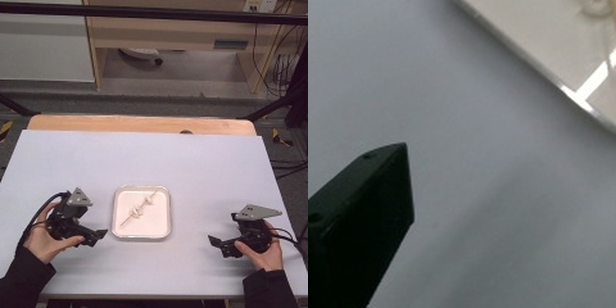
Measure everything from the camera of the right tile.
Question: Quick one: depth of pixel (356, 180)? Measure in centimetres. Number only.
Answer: 8.1

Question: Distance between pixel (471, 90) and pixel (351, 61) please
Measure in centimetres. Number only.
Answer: 5.7

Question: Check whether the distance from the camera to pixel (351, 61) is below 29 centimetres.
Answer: Yes.

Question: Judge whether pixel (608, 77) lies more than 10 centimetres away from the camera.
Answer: Yes.

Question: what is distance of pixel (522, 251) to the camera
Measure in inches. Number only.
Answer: 5.5

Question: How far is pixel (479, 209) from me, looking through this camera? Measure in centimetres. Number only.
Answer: 14.8

